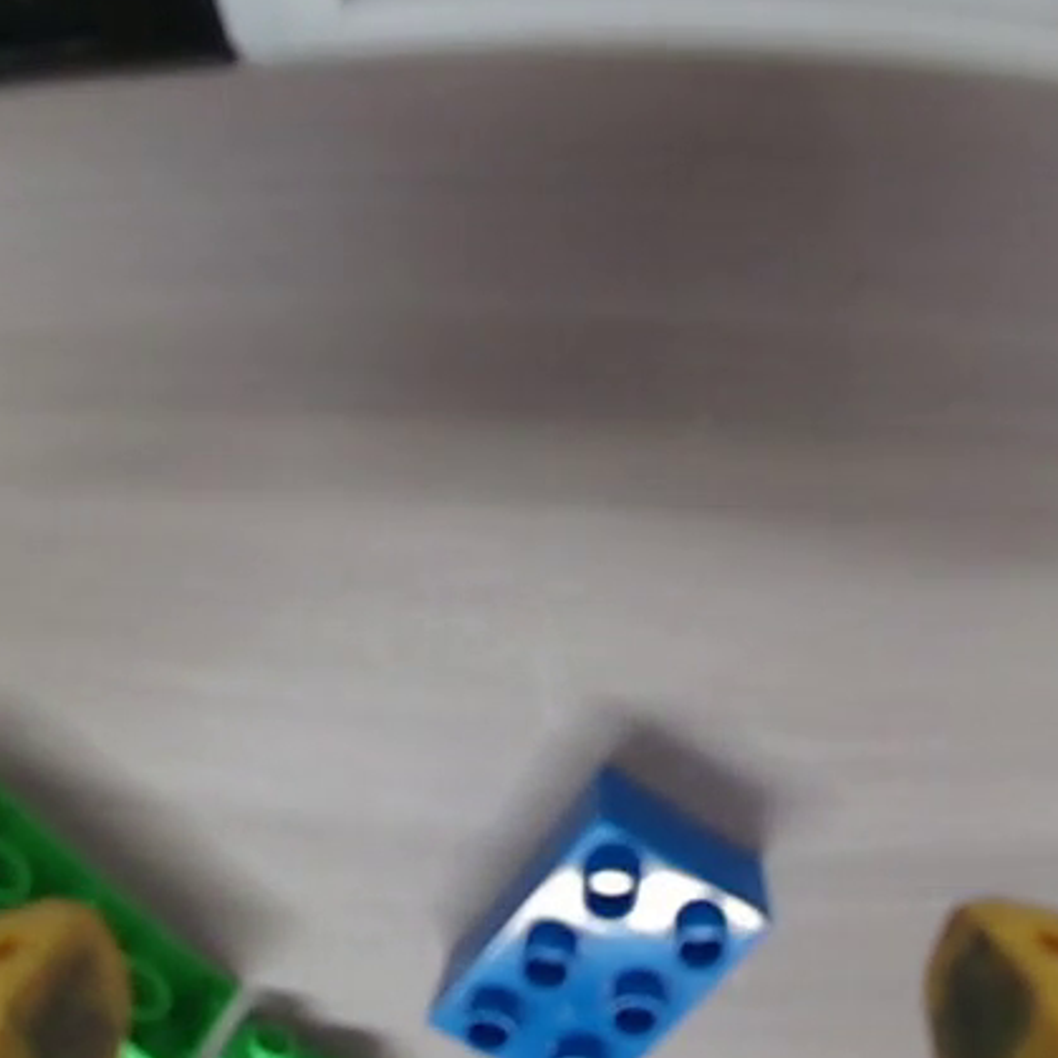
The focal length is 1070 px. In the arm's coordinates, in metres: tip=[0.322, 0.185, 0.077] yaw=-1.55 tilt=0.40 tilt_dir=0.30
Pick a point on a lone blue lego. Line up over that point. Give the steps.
Lone blue lego: pixel (604, 930)
Going straight down, the gripper lands at: (609, 731)
Error right in the picture ≈ 0.002 m
Error up in the picture ≈ -0.024 m
Picture right, in the arm's axes = (cos(yaw), sin(yaw)) = (cos(-1.55), sin(-1.55)) = (0.021, -1.000)
Picture up, in the arm's axes = (-sin(yaw), cos(yaw)) = (1.000, 0.021)
Move = error right × picture right + error up × picture up = 0.002 × (0.021, -1.000) + (-0.024) × (1.000, 0.021) = (-0.024, -0.003) m
Goal = tip + move = (0.322, 0.185) + (-0.024, -0.003) = (0.298, 0.182) m
Length of the move = √((-0.024)² + (-0.003)²) = 0.024 m
Already lined up (within 0.02 m)? 0.024 ≥ 0.02, so no
